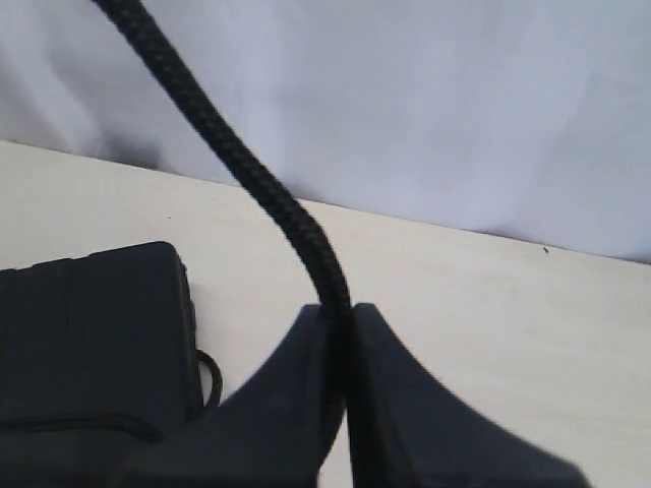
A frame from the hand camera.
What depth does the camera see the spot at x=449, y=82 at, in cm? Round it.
39 cm.
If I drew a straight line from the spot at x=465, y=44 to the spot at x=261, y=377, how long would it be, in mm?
341 mm.
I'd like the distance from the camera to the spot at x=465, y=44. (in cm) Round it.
36 cm.
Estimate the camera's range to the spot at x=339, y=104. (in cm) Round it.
43 cm.
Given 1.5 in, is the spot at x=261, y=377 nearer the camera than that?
No.
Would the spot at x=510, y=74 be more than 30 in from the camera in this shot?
No.
